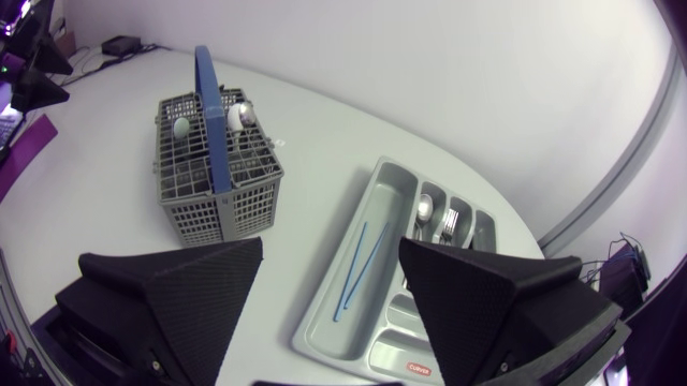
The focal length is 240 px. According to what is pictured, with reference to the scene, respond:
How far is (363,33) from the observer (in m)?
0.542

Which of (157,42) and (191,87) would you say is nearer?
(191,87)

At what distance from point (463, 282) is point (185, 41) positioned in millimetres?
1022

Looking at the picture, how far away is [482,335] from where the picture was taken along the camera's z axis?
0.147ft

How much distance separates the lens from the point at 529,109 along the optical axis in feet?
1.636

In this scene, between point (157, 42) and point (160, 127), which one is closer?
point (160, 127)

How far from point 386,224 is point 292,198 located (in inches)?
6.66

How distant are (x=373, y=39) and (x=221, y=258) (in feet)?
2.063

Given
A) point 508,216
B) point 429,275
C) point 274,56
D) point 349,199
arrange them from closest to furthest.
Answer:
point 429,275, point 349,199, point 508,216, point 274,56

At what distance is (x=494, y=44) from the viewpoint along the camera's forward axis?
1.440ft

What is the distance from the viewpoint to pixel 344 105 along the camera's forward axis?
67.1 cm

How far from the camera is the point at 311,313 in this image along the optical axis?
252 mm

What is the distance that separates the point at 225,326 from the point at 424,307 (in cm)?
7.1

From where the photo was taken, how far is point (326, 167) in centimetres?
48.0

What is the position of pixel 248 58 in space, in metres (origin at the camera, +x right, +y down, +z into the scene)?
(-0.272, -0.392, 0.678)

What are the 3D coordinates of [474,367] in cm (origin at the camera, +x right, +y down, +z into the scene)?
(4.0, 5.2, 4.4)

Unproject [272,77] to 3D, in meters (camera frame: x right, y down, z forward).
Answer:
(-0.190, -0.319, 0.692)

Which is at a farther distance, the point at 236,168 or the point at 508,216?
the point at 508,216

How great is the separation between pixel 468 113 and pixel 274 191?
56.9cm

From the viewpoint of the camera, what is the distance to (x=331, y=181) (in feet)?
1.502

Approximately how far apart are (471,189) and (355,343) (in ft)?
1.611

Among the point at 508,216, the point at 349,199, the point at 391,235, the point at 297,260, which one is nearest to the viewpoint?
the point at 297,260

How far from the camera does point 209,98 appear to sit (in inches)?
7.33
